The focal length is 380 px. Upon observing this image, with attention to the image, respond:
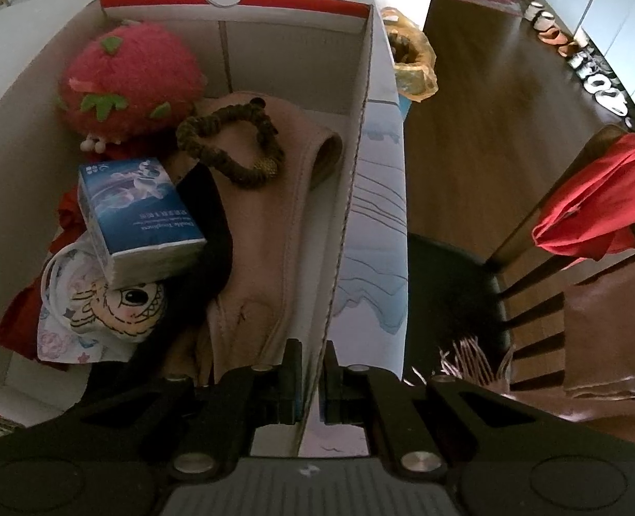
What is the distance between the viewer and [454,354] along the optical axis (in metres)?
0.535

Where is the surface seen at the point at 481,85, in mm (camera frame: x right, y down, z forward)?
(717, -747, 1457)

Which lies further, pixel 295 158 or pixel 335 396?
pixel 295 158

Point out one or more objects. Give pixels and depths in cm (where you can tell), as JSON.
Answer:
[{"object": "cartoon-print pouch", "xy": [105, 315], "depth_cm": 17.1}, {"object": "beige bag", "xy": [271, 232], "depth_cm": 22.4}, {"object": "open cardboard box", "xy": [353, 170]}]

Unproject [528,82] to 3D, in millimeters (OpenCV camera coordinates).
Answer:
(1017, -840, 1523)

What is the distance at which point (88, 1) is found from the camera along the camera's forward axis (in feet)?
1.308

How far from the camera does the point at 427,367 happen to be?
1.719ft

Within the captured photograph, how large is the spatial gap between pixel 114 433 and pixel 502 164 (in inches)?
56.27

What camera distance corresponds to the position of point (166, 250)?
17.1cm

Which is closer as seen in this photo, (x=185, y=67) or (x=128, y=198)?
(x=128, y=198)

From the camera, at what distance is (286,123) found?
0.247 meters

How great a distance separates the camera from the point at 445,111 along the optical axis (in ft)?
4.431

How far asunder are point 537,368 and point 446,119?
1085mm

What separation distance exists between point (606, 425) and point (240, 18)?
0.479 meters

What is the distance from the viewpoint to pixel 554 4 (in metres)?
1.808

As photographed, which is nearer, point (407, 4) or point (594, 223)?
point (594, 223)

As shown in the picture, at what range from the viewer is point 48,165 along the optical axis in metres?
0.215

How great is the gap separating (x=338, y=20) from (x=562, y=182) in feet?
1.170
